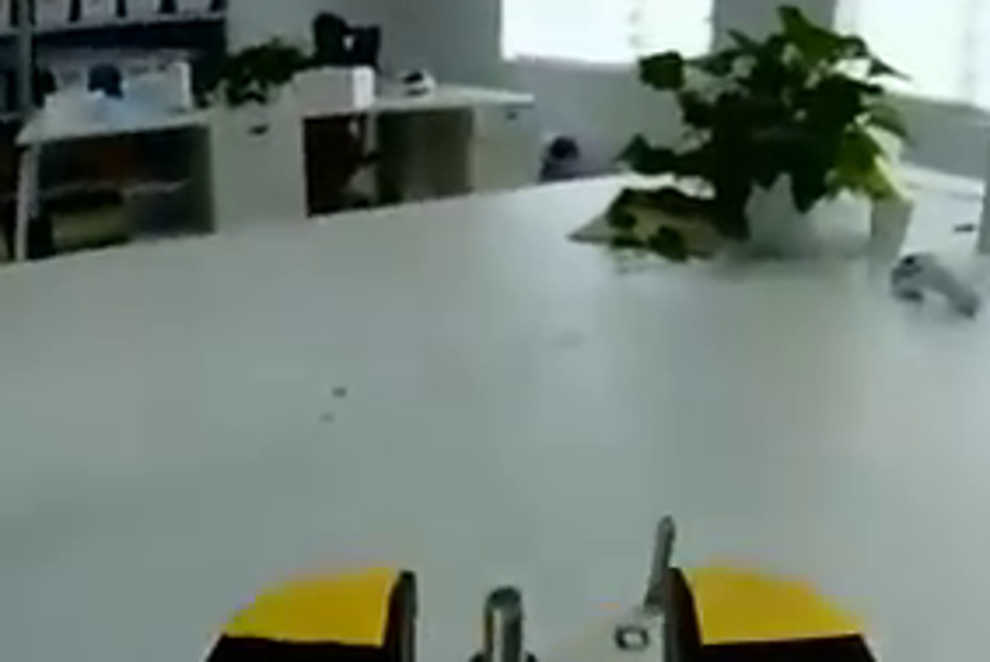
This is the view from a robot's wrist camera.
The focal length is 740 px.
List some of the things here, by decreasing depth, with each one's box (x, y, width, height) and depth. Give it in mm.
1. white cabinet: [469, 102, 73, 91], 3654 mm
2. green potted plant: [210, 39, 101, 66], 3360 mm
3. white storage bin: [290, 67, 84, 45], 3231 mm
4. white cabinet: [206, 105, 102, 126], 2959 mm
5. green potted plant: [605, 7, 301, 252], 963 mm

